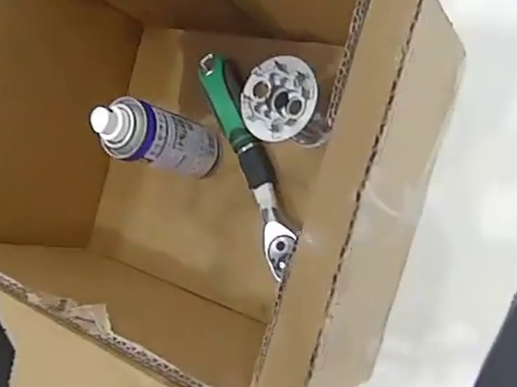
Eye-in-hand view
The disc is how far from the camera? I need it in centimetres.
I'd say 38.4 centimeters.

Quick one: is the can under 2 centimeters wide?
no

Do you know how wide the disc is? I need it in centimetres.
Maybe 5.5 centimeters.

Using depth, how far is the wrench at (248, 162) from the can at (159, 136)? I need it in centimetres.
The distance is about 6.9 centimeters.

